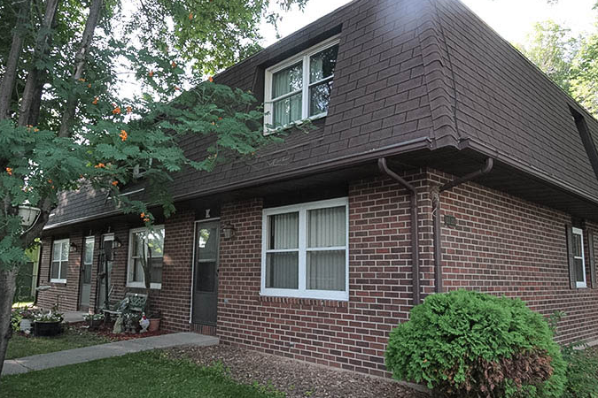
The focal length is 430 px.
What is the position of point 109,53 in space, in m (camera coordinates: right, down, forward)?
(-2.11, -1.61, 4.71)

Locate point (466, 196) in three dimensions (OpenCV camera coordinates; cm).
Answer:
(224, -2, 586)

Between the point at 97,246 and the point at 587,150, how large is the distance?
12.8 meters

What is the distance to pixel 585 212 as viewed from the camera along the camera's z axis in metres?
8.99

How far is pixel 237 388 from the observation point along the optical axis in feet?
16.4

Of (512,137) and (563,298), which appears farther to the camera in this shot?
(563,298)

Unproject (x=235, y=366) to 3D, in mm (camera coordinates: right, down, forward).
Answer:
(-912, 2393, 6034)

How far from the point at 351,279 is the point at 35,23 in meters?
4.97

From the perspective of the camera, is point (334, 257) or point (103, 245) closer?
point (334, 257)

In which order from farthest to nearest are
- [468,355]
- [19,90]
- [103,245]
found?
[103,245]
[19,90]
[468,355]

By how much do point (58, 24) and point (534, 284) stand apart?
8.26m

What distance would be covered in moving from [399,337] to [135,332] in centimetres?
674

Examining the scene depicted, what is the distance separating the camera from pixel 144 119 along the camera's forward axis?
169 inches

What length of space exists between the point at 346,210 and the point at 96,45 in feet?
12.9

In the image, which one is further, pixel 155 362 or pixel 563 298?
pixel 563 298

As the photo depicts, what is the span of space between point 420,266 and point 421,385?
53.5 inches

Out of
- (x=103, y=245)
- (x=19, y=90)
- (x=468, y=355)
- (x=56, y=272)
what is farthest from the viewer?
(x=56, y=272)

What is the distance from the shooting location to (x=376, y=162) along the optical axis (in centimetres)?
515

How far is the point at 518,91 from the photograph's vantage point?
7.68m

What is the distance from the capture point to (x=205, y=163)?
4281mm

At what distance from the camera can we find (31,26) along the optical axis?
4.11 m

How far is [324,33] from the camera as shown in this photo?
6.99m

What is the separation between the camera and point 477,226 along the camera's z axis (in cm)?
599
